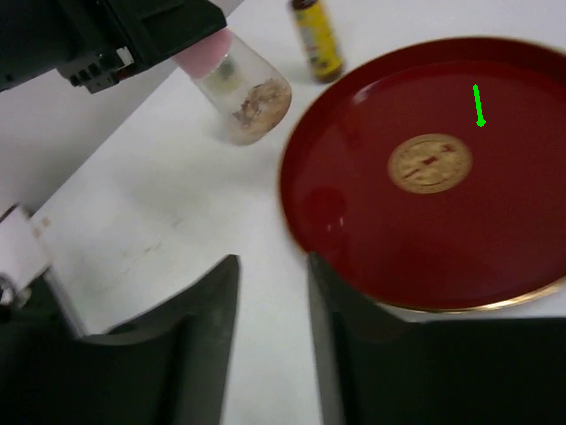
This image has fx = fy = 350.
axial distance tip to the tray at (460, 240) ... 8.6 cm
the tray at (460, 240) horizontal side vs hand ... right
